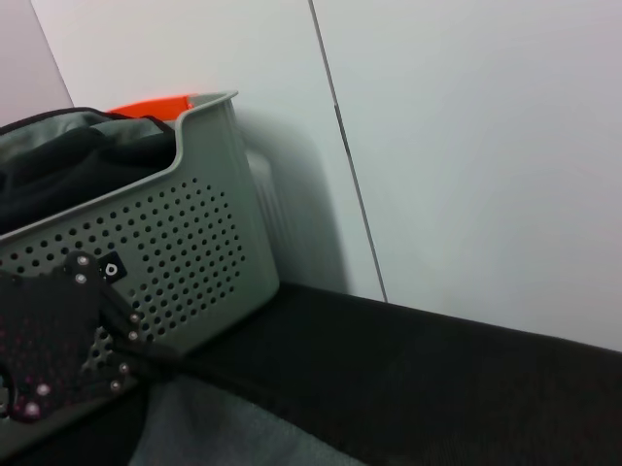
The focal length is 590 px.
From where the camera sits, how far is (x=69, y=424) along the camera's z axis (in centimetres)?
46.0

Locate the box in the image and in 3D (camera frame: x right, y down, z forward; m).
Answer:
(185,242), at (-0.109, 0.005, 0.484)

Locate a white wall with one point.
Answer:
(467, 146)

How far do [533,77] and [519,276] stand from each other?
16.3 centimetres

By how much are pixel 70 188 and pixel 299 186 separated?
0.23 meters

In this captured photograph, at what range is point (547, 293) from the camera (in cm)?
47.1

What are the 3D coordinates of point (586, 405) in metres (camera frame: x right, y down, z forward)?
(0.167, 0.106, 0.370)

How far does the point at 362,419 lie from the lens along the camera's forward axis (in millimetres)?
399

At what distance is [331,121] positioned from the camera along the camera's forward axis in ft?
1.70

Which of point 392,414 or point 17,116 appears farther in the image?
point 17,116

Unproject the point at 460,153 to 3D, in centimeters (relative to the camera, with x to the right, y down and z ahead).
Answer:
(11.0, -6.3, 45.6)

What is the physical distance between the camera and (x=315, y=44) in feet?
1.61

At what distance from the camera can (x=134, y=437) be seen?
43.4cm

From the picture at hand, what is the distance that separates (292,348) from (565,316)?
222 millimetres

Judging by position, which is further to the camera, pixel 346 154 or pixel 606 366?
pixel 346 154

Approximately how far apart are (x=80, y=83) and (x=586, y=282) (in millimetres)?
606

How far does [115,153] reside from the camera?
1.462ft

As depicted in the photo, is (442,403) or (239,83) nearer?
(442,403)

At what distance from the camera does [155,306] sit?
18.69 inches
